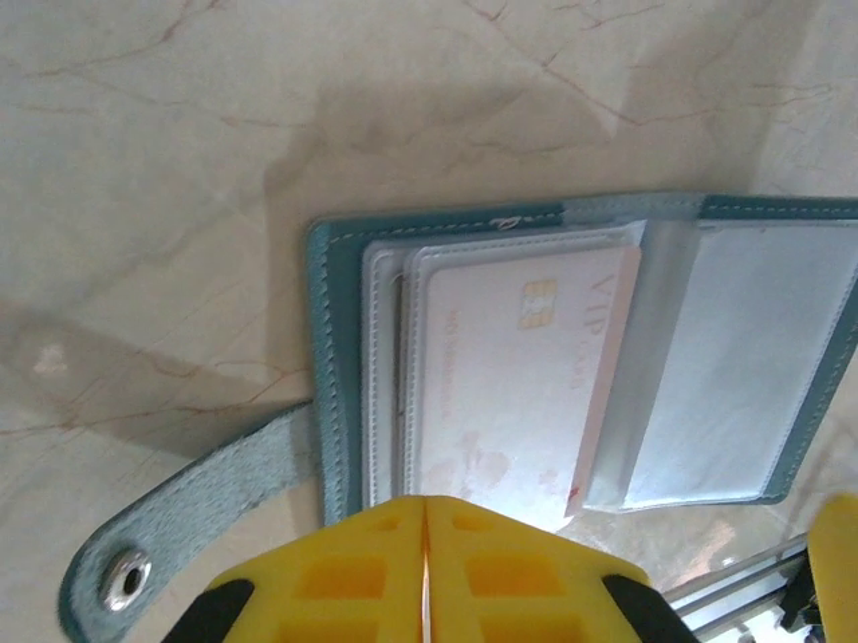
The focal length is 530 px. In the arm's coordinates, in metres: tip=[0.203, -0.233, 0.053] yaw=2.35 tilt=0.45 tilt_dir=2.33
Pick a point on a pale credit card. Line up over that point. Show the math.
Pale credit card: pixel (523, 331)
Going straight down, the gripper lands at: (369, 434)
Offset right in the picture ≈ 0.036 m
Offset up in the picture ≈ 0.018 m
Picture right, in the arm's axes = (cos(yaw), sin(yaw)) = (cos(2.35), sin(2.35)) = (-0.703, 0.711)
Picture up, in the arm's axes = (-sin(yaw), cos(yaw)) = (-0.711, -0.703)
Move = offset right × picture right + offset up × picture up = 0.036 × (-0.703, 0.711) + 0.018 × (-0.711, -0.703) = (-0.038, 0.013) m
Target = tip + move = (0.203, -0.233) + (-0.038, 0.013) = (0.165, -0.220) m
Distance to move = √((-0.038)² + 0.013²) = 0.040 m
Lined up to begin with (within 0.02 m)? 0.040 ≥ 0.02, so no
